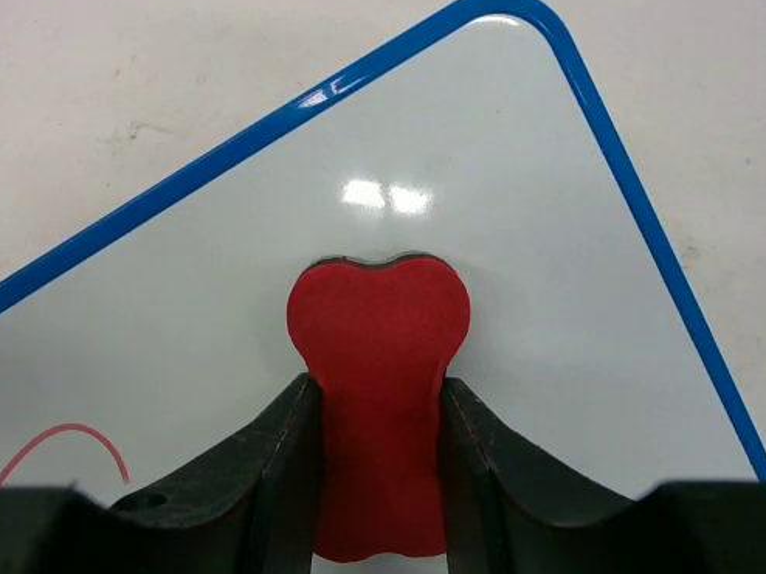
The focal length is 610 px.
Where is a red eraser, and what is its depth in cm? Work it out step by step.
Location: (379, 329)
Edge pixels: (375, 266), (391, 551)
Span in pixels = √((391 − 375)² + (551 − 266)²) = 285 px
Physical span ≈ 6.5 cm
Depth = focal length × physical span ÷ span in pixels = 610 × 6.5 ÷ 285 = 13.9 cm
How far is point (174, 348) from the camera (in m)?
0.138
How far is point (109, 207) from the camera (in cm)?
30.9
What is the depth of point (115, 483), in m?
0.142
